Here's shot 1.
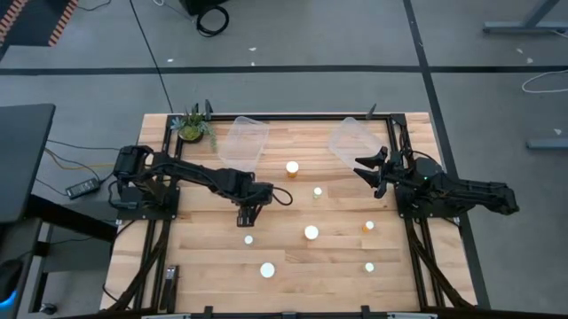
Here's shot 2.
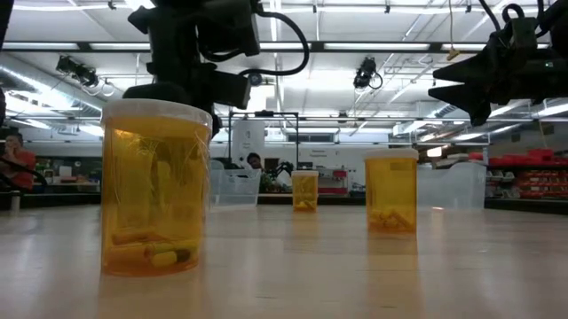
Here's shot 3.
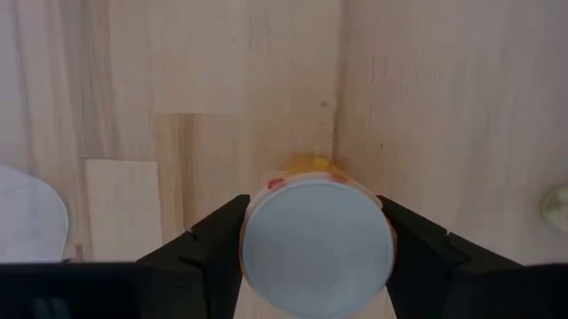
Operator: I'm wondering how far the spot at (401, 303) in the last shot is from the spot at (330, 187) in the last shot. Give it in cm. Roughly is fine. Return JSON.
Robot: {"value_cm": 4}
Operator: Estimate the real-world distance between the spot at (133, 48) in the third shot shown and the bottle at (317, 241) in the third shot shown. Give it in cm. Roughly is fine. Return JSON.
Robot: {"value_cm": 13}
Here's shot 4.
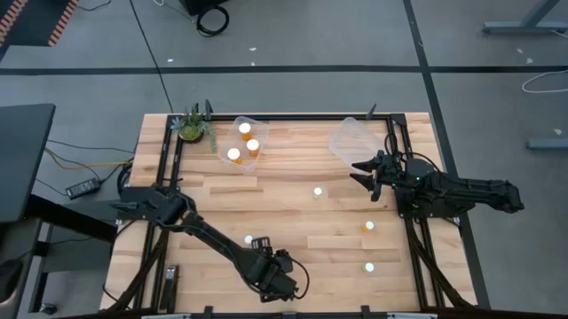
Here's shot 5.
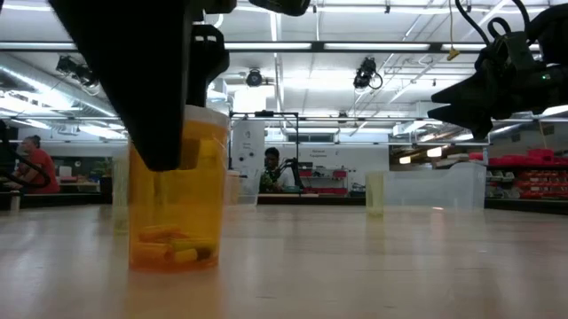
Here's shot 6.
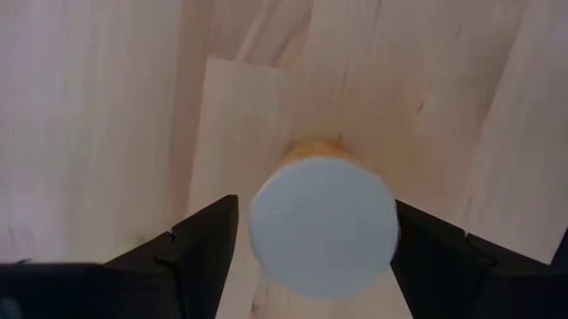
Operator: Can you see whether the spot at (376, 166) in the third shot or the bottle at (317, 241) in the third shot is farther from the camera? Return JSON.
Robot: {"value": "spot at (376, 166) in the third shot"}
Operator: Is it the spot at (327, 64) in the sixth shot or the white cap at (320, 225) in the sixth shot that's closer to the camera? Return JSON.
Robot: {"value": "white cap at (320, 225) in the sixth shot"}
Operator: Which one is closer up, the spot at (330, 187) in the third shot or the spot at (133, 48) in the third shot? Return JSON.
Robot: {"value": "spot at (330, 187) in the third shot"}
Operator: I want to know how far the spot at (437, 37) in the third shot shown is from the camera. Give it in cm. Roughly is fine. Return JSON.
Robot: {"value_cm": 13}
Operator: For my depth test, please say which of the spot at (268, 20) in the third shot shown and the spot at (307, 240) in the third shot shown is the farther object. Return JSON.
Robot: {"value": "spot at (268, 20) in the third shot shown"}
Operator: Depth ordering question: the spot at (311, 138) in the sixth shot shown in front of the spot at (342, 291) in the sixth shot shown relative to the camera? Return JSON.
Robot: {"value": false}
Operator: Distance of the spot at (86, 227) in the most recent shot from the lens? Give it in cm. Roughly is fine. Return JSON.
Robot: {"value_cm": 17}
